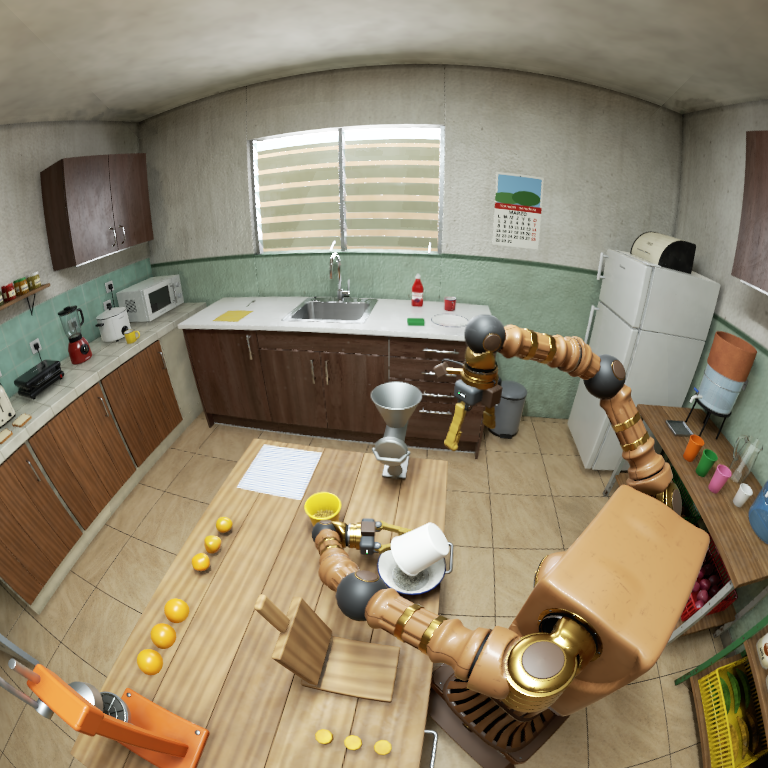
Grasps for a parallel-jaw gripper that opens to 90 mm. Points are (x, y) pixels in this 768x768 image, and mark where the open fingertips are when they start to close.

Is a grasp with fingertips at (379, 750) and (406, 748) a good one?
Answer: No

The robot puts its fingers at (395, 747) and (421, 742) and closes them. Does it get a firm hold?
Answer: No

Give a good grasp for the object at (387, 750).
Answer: [[369, 749], [396, 746]]

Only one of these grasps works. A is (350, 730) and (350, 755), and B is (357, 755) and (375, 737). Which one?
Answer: A

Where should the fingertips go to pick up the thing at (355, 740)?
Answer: [[344, 752], [361, 734]]

